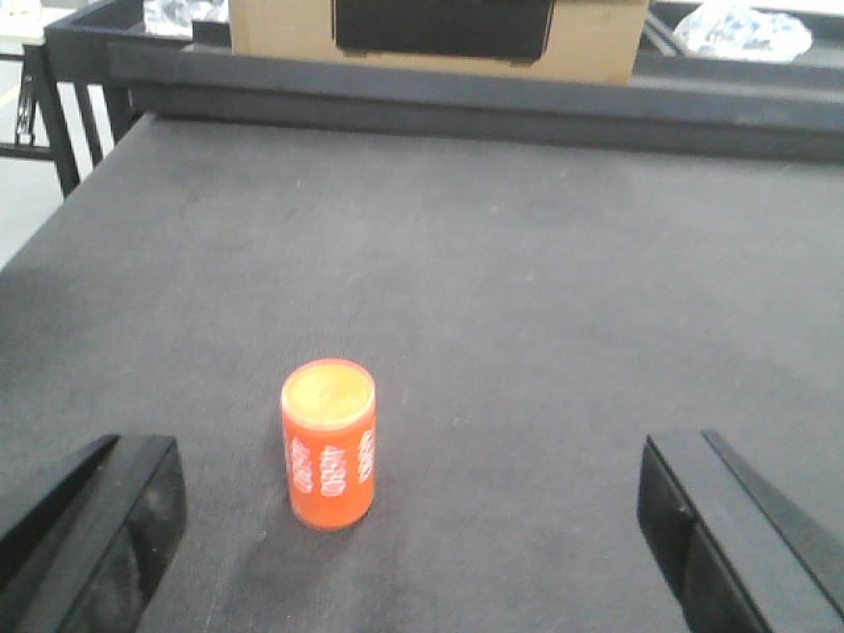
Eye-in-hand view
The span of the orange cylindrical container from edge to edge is 4.5 cm.
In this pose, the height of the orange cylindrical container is 8.0 cm.
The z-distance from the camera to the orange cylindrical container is 31.1 cm.
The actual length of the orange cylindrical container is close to 8.9 cm.
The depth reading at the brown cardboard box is 75.9 cm.
